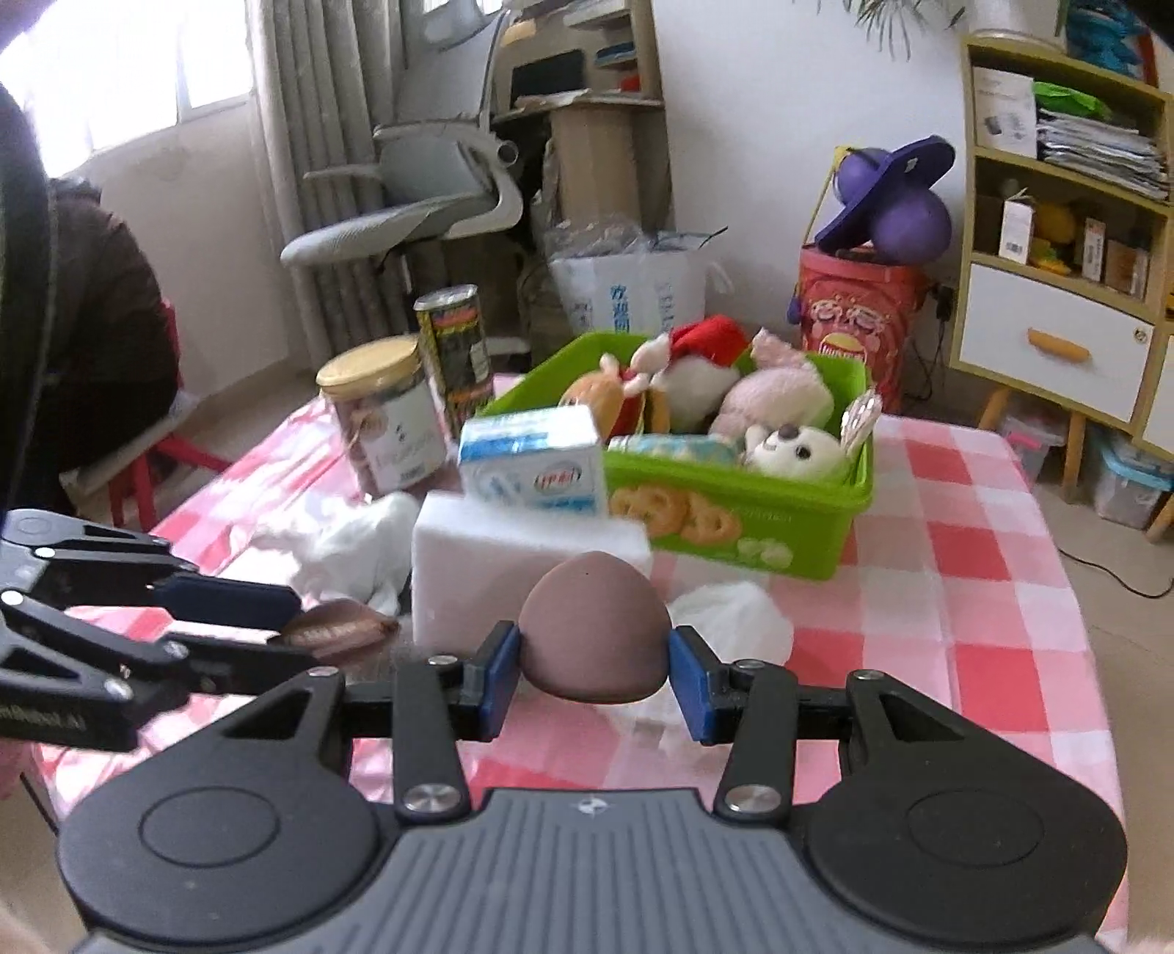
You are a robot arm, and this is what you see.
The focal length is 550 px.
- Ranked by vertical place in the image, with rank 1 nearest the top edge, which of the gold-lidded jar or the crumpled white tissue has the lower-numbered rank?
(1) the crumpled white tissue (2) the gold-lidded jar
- 2
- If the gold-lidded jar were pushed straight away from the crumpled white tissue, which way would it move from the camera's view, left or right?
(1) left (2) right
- 1
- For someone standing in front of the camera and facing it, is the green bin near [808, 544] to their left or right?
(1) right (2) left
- 2
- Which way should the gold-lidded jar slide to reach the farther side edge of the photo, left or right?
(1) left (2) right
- 2
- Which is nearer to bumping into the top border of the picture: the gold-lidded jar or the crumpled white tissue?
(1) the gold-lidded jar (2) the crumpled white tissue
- 1
